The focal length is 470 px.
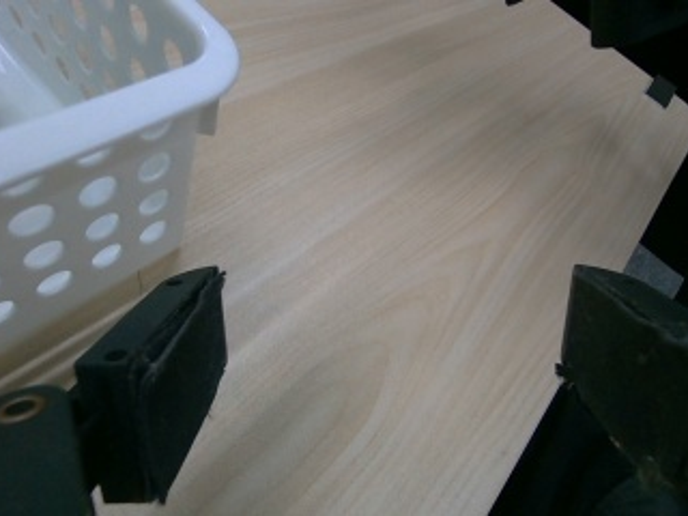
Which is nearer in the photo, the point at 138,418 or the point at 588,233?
the point at 138,418

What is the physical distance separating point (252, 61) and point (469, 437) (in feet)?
0.663

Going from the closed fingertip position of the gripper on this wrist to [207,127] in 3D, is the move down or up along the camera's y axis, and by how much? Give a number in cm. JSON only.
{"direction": "up", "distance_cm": 4.1}

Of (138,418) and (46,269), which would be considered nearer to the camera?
(138,418)

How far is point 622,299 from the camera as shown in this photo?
7.5 centimetres

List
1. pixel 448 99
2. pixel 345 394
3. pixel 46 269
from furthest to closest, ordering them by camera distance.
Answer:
pixel 448 99 > pixel 345 394 > pixel 46 269

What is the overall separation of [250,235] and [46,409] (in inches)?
4.86

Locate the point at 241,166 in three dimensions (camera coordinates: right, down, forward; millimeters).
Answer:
(-43, -39, 199)

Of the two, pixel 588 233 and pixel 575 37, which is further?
pixel 575 37

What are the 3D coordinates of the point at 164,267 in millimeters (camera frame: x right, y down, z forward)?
(-62, 3, 163)

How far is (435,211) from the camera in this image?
221 millimetres

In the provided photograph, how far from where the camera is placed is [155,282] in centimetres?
16.0

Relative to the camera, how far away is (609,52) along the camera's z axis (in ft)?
1.279

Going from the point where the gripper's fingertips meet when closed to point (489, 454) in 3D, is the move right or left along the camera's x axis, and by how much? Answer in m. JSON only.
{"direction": "right", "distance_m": 0.038}

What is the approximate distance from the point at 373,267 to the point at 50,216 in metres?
0.117

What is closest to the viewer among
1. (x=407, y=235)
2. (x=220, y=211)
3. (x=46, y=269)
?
(x=46, y=269)

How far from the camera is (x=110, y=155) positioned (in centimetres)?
10.3

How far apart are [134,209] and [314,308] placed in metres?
0.072

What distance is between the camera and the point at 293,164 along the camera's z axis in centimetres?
20.9

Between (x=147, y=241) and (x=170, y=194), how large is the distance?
0.79 inches

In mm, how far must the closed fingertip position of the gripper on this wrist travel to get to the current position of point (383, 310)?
70

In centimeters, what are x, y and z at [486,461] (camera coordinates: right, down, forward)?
(5.0, 7.1, 16.1)

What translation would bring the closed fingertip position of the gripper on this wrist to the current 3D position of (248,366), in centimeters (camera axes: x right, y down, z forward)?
(-4.4, 2.8, 4.0)

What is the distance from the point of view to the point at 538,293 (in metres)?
0.213

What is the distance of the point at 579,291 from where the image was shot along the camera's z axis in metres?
0.086

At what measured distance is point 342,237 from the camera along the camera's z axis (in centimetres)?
19.5

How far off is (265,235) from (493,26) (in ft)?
0.904
